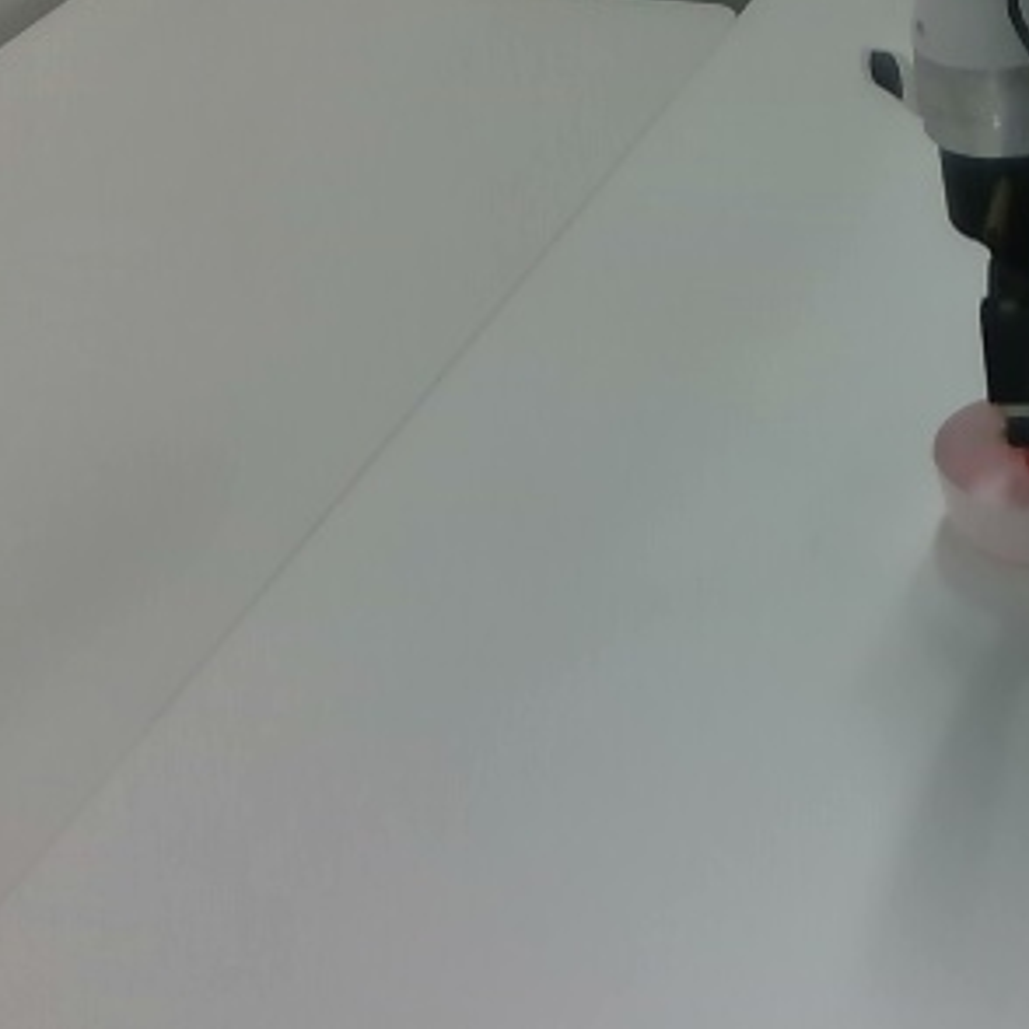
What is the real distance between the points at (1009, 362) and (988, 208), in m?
0.075
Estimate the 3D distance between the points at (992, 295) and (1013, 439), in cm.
7.5
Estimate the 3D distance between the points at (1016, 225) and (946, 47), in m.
0.100
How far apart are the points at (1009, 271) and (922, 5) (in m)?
0.141
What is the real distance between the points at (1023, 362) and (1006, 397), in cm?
2.4
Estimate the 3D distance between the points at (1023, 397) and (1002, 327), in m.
0.042
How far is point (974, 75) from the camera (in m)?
0.968
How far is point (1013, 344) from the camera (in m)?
1.035
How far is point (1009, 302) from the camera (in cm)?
102.3
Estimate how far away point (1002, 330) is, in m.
1.025
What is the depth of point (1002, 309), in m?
1.021
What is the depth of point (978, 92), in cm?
97.3
